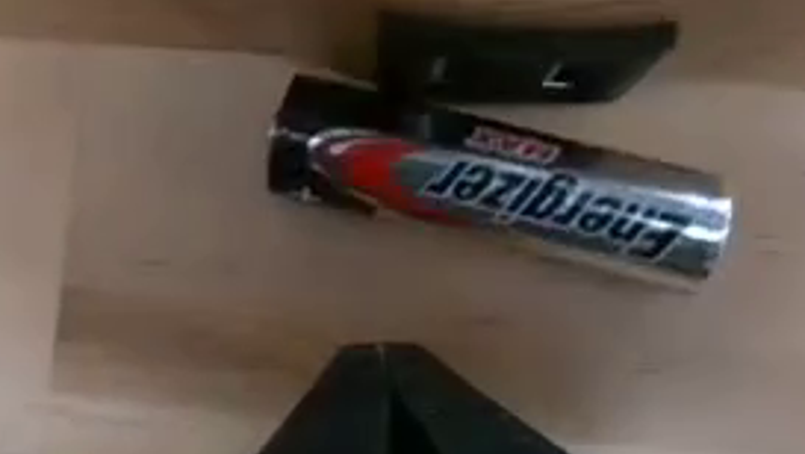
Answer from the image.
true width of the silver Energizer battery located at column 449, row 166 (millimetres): 12
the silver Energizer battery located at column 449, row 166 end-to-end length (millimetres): 52
